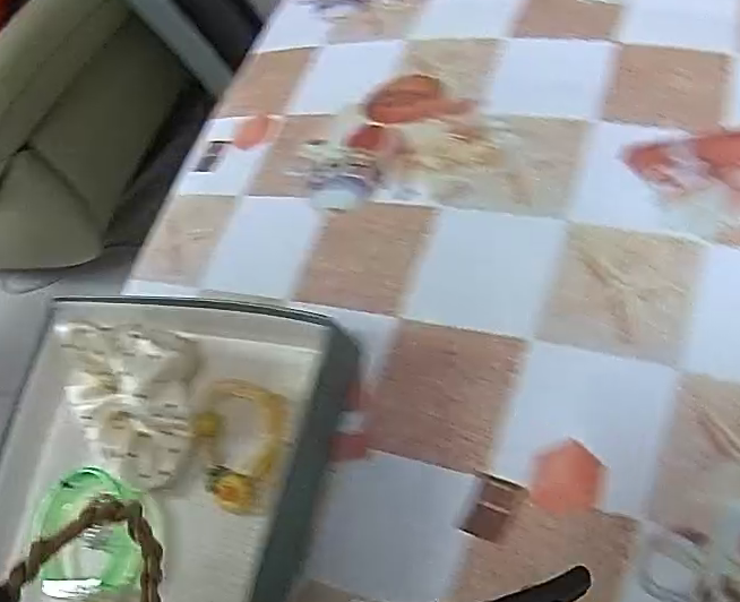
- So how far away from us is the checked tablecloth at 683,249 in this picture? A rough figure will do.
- 288mm
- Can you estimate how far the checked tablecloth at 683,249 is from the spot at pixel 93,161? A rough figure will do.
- 1024mm
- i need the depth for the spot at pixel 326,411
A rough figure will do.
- 305mm
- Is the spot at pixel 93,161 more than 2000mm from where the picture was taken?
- Nope
